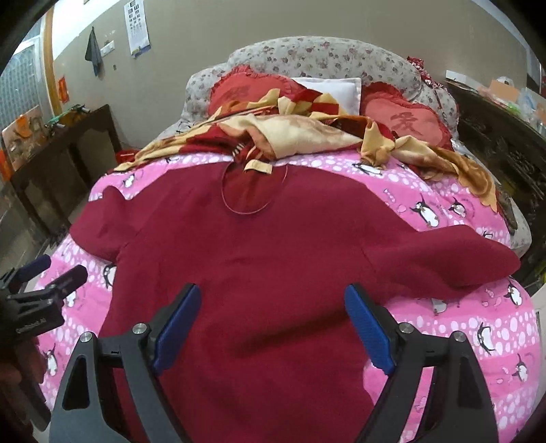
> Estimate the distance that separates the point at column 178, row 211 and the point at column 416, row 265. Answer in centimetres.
32.0 centimetres
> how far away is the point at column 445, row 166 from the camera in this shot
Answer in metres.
0.338 metres
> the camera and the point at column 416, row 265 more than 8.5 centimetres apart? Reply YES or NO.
YES
